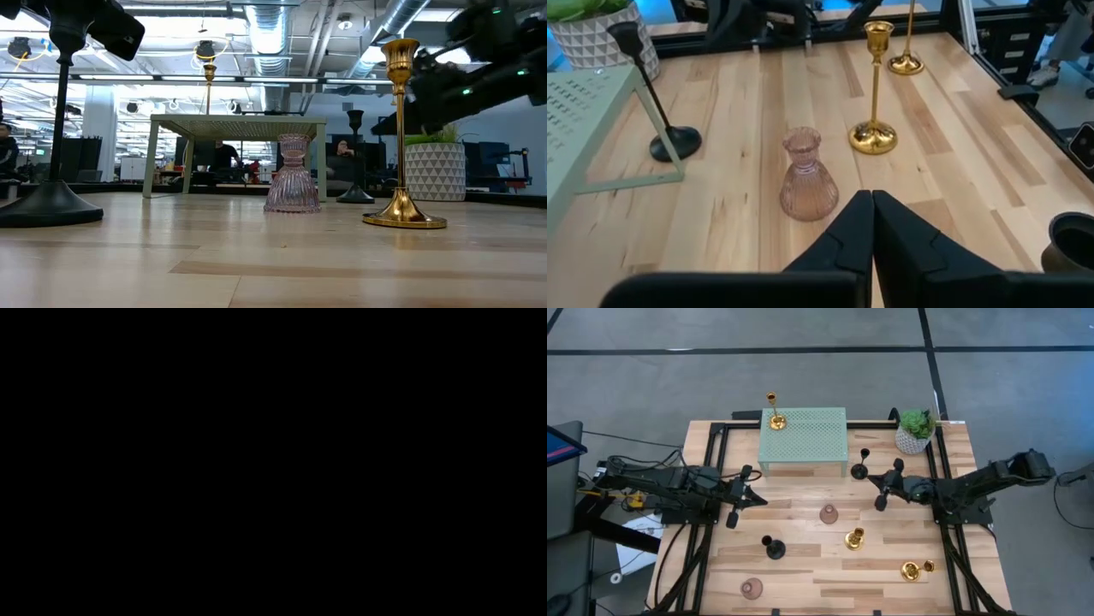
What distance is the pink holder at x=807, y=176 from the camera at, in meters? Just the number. 0.360
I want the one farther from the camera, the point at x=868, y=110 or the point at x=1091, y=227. point at x=868, y=110
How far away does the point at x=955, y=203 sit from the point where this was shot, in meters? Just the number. 0.373
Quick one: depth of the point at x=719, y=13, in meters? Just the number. 0.406
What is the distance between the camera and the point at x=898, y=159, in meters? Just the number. 0.433
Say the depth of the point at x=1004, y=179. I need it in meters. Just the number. 0.394
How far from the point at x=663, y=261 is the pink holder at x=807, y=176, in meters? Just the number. 0.171
